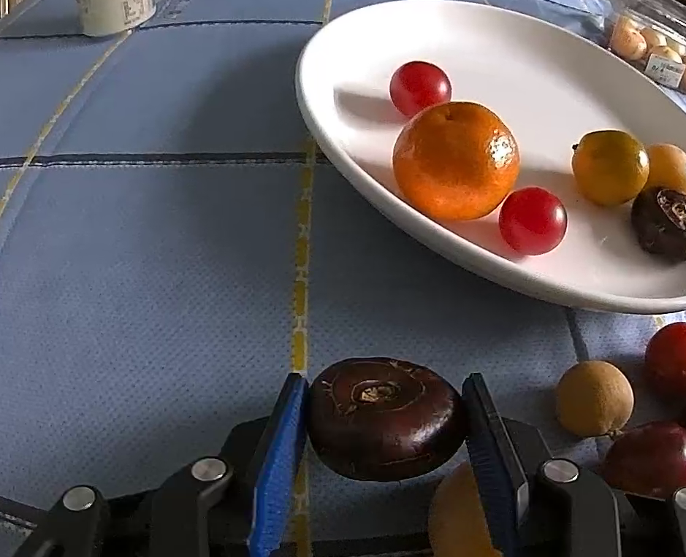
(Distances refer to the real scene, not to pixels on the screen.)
**Question:** How far does the spot at pixel [115, 63] sit from the spot at pixel [581, 291]? No need to be exact.
**Answer:** roughly 12 inches

**Question:** The spot at pixel [631, 182] and the spot at pixel [173, 60]: which of them is farther from the lens?
**Answer:** the spot at pixel [173, 60]

**Question:** quick q: the spot at pixel [595, 412] farther from cam than the spot at pixel [115, 63]? Reply YES or NO.
**Answer:** NO

**Question:** Let me know the depth of the spot at pixel [581, 291]. No need to be exact.
**Answer:** roughly 5 inches

**Question:** The spot at pixel [252, 80] vs the spot at pixel [365, 346], which is nearer the lens?
**Answer:** the spot at pixel [365, 346]

**Question:** What distance separates the spot at pixel [631, 182] from the spot at pixel [252, 80]? No need to be exact.
**Answer:** roughly 8 inches

**Question:** distance the spot at pixel [365, 346] and the spot at pixel [595, 412]
No need to be exact.
**Answer:** roughly 3 inches

